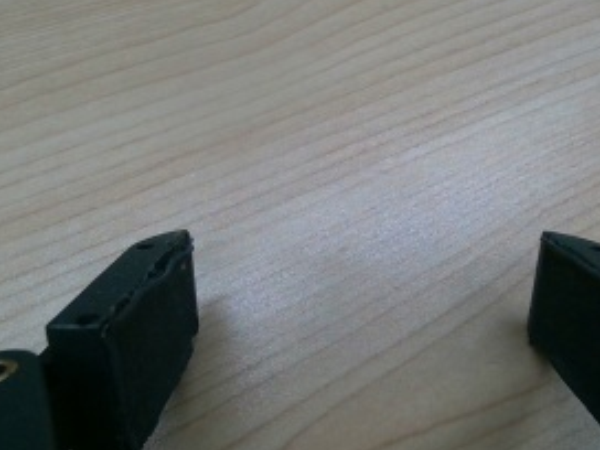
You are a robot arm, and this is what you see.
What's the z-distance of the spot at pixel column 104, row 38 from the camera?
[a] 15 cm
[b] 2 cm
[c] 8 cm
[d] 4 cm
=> a
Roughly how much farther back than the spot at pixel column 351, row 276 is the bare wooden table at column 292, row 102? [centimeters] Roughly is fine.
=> 3 cm.
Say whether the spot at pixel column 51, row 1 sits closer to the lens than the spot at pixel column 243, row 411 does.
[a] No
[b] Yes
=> a
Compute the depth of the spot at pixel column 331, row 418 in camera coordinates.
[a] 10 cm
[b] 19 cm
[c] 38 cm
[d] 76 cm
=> a
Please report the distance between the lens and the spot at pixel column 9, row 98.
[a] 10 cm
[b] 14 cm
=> b
